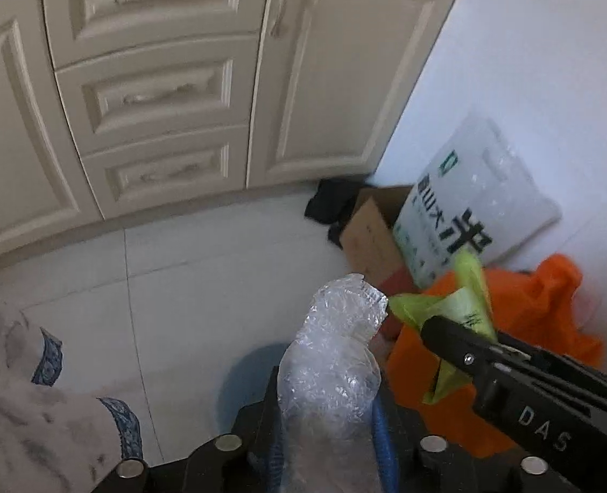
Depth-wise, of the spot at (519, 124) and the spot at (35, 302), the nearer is the spot at (519, 124).
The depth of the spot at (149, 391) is 67.3 centimeters.
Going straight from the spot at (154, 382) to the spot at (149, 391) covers 2.6 centimeters.
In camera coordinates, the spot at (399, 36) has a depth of 64.7 centimeters.
